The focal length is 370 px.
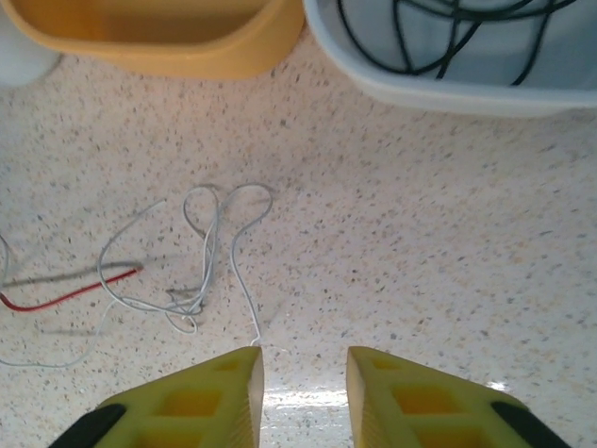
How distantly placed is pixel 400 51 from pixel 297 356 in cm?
18.9

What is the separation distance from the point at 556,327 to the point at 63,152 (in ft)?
1.084

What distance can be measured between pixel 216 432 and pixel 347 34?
197mm

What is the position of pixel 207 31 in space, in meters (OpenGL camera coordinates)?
(-0.058, 0.121, -0.233)

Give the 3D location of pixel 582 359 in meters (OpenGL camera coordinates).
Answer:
(0.153, -0.073, -0.196)

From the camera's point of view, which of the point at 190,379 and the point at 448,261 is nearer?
the point at 190,379

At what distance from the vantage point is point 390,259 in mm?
215

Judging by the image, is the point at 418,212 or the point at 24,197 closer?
the point at 418,212

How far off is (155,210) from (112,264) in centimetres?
4.9

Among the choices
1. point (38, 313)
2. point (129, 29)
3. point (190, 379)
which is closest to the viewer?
point (190, 379)

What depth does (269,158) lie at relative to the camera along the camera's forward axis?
0.229 meters

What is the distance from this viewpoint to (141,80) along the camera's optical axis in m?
0.246

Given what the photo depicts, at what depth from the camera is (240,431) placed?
2.61 inches

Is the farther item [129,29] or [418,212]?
[129,29]

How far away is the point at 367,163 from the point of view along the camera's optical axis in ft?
0.714

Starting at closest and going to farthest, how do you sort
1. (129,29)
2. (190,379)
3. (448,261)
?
(190,379) → (448,261) → (129,29)

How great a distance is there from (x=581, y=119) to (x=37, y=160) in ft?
1.134

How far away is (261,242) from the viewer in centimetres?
23.1

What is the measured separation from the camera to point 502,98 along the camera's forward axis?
0.144 metres

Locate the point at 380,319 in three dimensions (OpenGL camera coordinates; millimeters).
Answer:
(48, -56, -217)

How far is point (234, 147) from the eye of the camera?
234 millimetres

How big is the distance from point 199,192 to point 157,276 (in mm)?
63

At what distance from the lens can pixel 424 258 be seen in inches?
8.33
